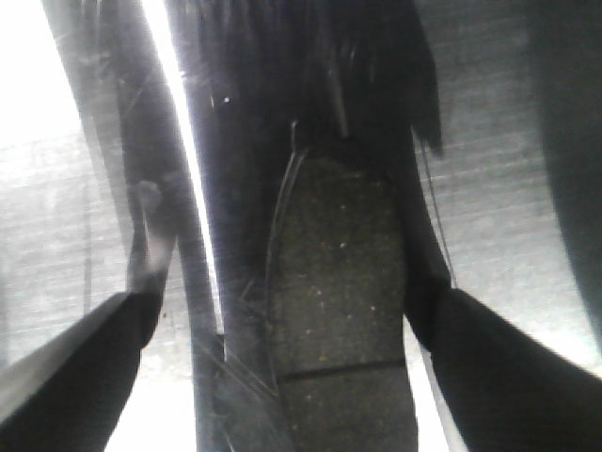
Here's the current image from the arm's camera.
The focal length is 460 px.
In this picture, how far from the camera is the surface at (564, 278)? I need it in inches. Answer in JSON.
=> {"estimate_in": 5}
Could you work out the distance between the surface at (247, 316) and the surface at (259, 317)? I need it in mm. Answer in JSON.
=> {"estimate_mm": 3}
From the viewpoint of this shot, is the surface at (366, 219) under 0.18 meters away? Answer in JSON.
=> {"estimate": true}
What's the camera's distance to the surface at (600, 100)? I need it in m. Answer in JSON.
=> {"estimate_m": 0.12}
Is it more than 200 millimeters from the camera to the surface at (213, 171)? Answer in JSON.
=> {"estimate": false}
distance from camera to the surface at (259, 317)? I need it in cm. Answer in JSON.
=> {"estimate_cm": 14}
